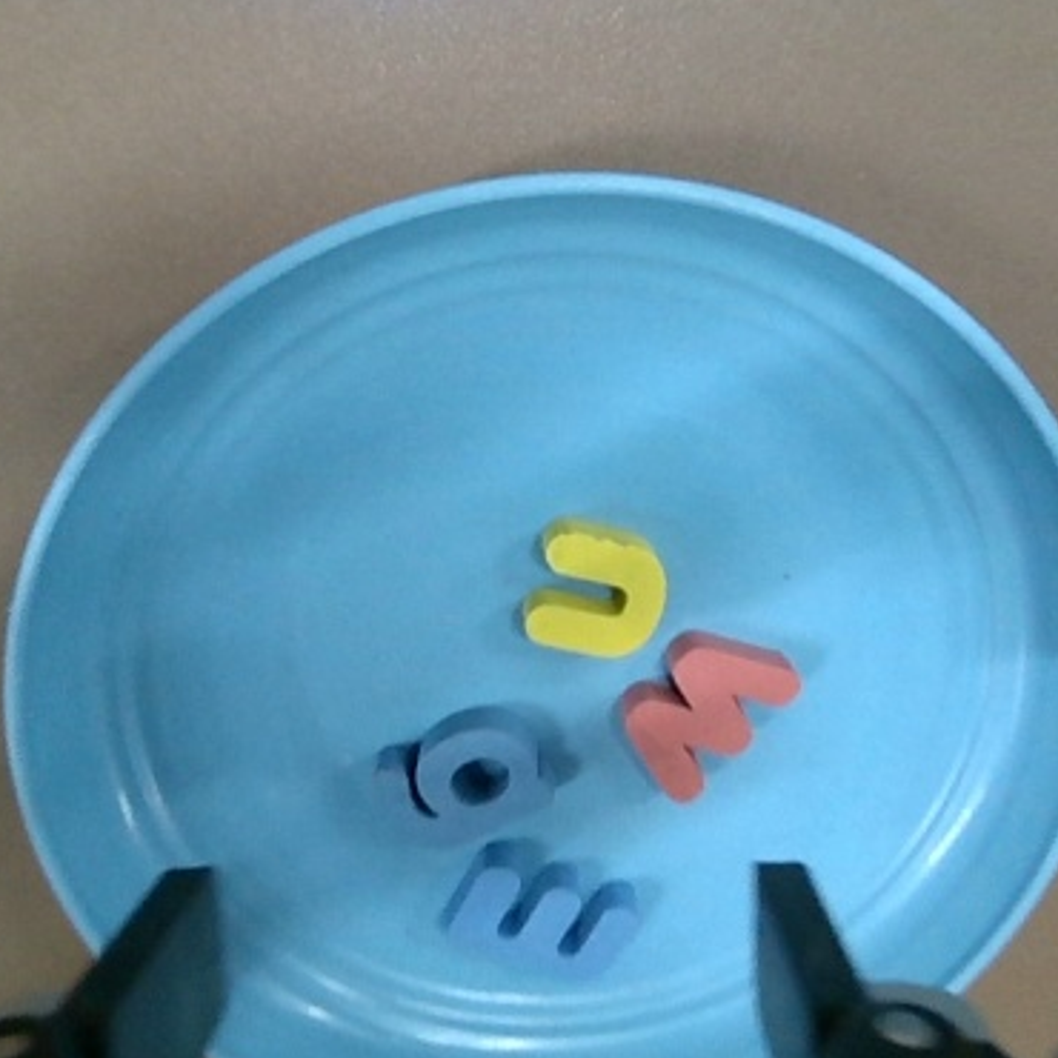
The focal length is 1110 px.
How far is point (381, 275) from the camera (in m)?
0.180
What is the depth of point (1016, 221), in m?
0.197
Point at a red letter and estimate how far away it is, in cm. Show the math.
Position in the image: (701, 710)
Endpoints: (643, 765), (755, 647)
Apparent span = √((755 − 643)² + (765 − 647)²) = 163 px
Real span ≈ 3.2 cm
Depth = focal length × real span ÷ apparent span = 1110 × 3.2 ÷ 163 = 21.8 cm
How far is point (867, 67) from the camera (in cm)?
18.7
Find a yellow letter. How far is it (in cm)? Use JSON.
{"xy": [641, 590], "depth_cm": 20.5}
